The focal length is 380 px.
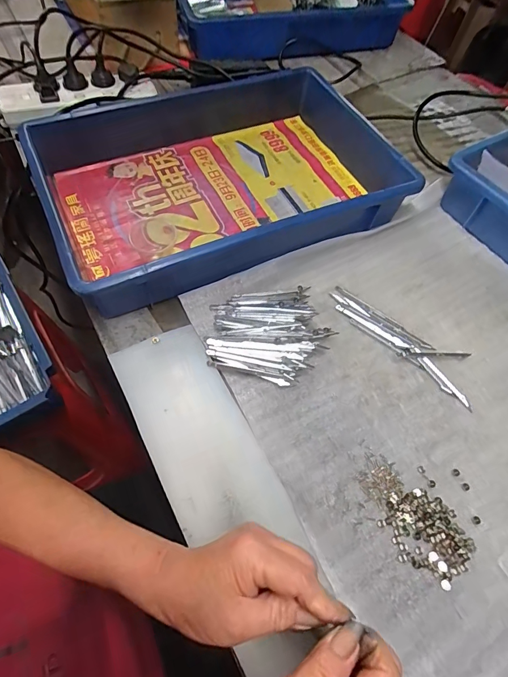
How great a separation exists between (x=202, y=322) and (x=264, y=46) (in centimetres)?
56.3

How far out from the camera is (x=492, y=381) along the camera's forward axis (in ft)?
1.370

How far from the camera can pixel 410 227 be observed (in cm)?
51.7

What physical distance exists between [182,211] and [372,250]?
254 millimetres

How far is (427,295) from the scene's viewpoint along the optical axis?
18.59 inches

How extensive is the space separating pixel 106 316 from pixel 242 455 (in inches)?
8.25

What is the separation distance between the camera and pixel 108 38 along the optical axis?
567mm

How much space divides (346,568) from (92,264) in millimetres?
411

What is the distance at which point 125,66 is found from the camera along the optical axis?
61.4 cm

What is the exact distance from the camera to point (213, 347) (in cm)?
40.5

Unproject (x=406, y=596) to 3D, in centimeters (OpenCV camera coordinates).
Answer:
(12.5, 21.1, 31.4)

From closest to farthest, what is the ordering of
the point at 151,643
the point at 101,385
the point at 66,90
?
1. the point at 151,643
2. the point at 66,90
3. the point at 101,385

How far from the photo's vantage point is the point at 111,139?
52.9 centimetres

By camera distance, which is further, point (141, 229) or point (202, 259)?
point (141, 229)

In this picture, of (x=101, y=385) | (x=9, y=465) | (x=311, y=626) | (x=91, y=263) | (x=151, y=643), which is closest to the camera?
(x=311, y=626)

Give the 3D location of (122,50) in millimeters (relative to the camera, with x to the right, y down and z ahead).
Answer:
(-207, -452, 603)

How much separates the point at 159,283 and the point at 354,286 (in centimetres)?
23.6

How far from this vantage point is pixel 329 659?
0.220 meters

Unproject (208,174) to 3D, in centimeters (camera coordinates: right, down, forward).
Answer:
(-6.5, -23.4, 54.7)

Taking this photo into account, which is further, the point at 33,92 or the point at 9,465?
the point at 33,92

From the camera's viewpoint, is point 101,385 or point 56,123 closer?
point 56,123

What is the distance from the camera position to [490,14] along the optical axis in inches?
52.43

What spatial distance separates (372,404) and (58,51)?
70.2 cm
